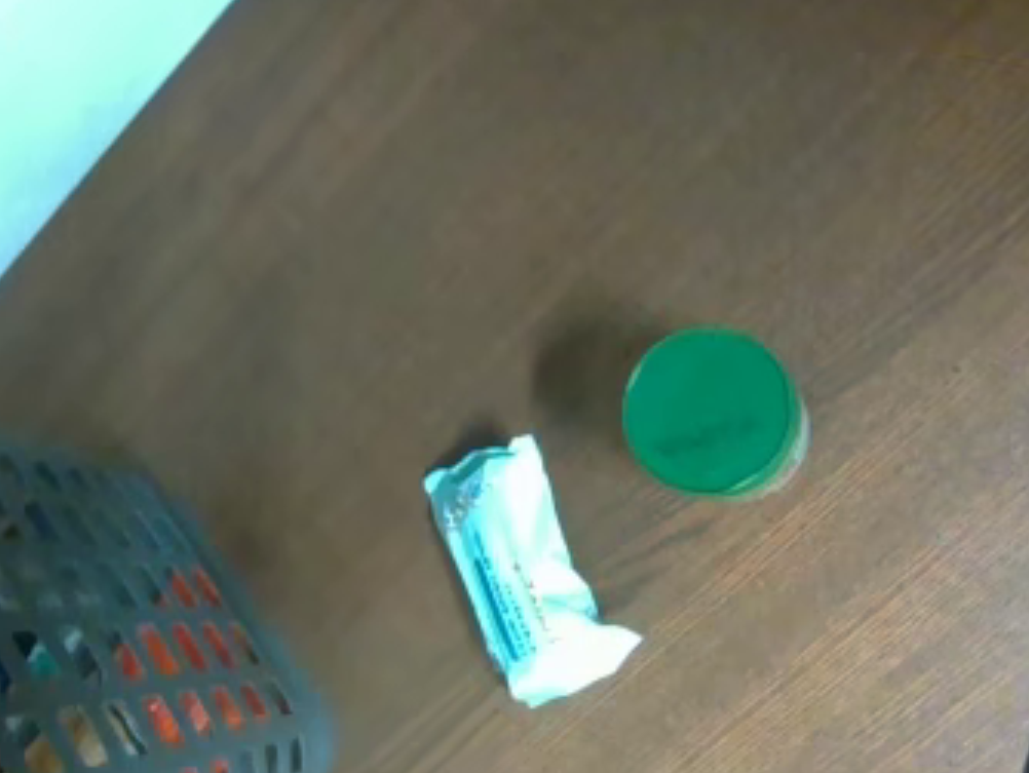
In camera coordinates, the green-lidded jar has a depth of 39 cm.
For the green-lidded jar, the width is 7 cm.
